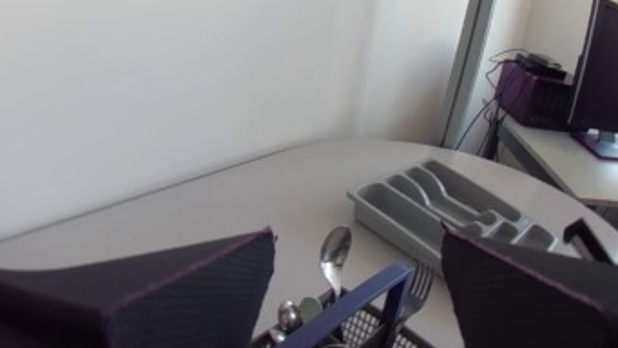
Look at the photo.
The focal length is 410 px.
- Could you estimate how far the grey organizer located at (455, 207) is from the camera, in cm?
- Around 82.3 centimeters.
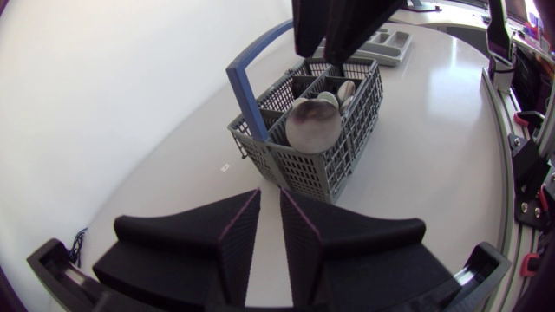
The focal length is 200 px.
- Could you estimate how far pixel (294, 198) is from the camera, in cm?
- Around 8.4 centimeters.
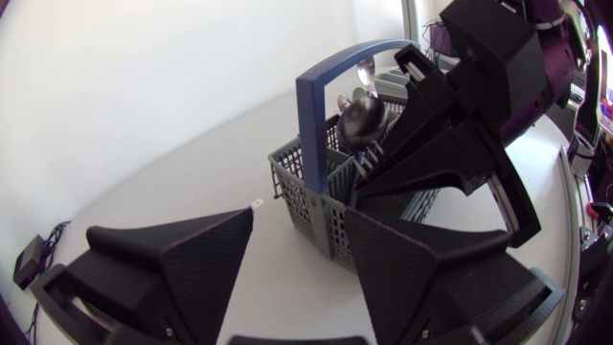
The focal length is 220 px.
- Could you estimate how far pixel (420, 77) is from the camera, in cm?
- Around 14.0 centimeters.
